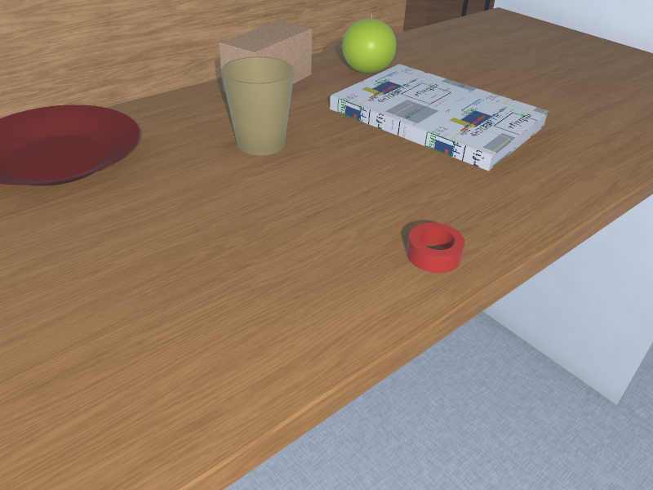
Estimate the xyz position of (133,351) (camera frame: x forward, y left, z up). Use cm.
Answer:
(41.9, 14.2, -7.8)

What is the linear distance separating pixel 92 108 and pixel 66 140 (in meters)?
0.06

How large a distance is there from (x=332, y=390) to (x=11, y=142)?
48.6cm

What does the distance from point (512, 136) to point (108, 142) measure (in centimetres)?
47.0

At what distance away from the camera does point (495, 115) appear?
715 mm

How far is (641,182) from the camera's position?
0.64 m

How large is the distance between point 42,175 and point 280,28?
38.8 centimetres

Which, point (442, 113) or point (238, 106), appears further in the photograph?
point (442, 113)

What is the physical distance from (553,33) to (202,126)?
71.1cm

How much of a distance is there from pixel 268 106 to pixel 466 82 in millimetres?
371

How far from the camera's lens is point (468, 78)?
0.86 m

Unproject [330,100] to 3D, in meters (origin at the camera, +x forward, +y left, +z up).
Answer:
(0.782, -0.005, 0.199)

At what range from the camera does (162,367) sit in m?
0.41

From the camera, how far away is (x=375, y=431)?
1241mm

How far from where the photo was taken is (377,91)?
2.505ft

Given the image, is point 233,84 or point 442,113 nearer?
point 233,84

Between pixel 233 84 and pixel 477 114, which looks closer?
pixel 233 84

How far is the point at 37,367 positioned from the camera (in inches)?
15.94

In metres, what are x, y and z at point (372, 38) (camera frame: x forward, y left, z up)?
(0.811, -0.066, 0.294)

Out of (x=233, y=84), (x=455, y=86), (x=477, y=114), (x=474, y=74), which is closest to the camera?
(x=233, y=84)

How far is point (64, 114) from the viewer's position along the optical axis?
0.68 m

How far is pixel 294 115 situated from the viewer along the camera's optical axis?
2.429ft

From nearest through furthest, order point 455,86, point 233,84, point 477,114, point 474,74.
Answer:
point 233,84
point 477,114
point 455,86
point 474,74
